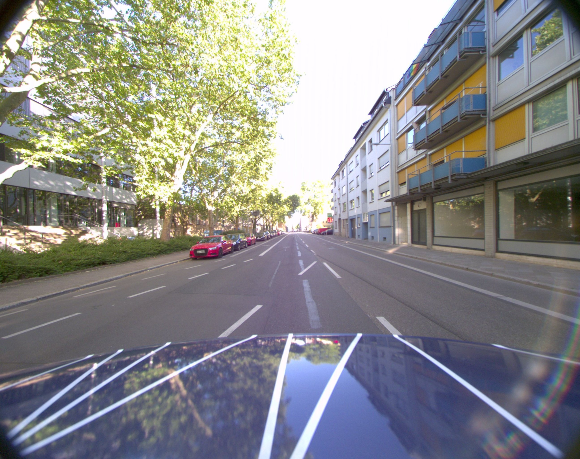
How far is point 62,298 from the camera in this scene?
581cm

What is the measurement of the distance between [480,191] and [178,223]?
4606cm

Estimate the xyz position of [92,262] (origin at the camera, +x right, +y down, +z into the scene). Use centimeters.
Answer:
(-862, 133, 887)

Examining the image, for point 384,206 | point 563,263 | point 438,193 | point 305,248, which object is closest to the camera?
point 563,263

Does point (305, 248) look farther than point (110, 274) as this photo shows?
Yes

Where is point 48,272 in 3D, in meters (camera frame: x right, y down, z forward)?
(-8.67, 1.45, 7.28)

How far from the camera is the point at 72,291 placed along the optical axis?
245 inches

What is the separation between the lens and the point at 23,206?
17.0 meters

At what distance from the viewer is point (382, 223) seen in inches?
794

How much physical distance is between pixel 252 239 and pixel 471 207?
61.6 ft

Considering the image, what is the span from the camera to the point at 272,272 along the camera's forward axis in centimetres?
832

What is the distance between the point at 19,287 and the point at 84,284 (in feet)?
4.94

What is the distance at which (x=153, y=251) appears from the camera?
505 inches

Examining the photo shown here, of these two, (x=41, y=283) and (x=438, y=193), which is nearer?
(x=41, y=283)

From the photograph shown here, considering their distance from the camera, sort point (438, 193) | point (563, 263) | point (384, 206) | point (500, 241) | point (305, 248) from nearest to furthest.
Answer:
1. point (563, 263)
2. point (500, 241)
3. point (438, 193)
4. point (305, 248)
5. point (384, 206)

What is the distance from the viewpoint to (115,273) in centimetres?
886

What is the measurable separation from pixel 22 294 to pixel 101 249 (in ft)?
17.3

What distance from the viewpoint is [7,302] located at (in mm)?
5357

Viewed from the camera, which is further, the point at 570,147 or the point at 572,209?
the point at 572,209

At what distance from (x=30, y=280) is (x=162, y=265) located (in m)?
4.45

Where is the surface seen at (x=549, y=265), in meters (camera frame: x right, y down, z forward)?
(8.88, 1.17, 7.00)

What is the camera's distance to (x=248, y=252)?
16615mm

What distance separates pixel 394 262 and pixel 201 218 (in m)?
45.7
